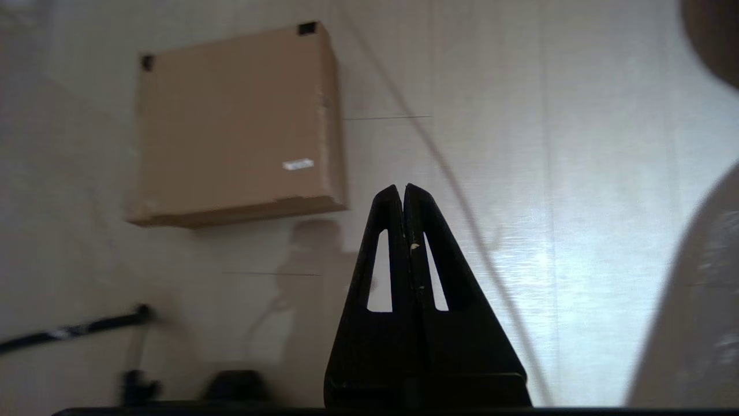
Operator: Depth estimate for the surface at (293, 292), please. In mm, please.
Robot: 697 mm.
Operator: Which is nearer in depth, the surface at (380, 273) or the surface at (298, 118)?
Robot: The surface at (298, 118).
Operator: I'm wondering how far the surface at (108, 347) is from the surface at (324, 331). In mm, please.
Robot: 454 mm.
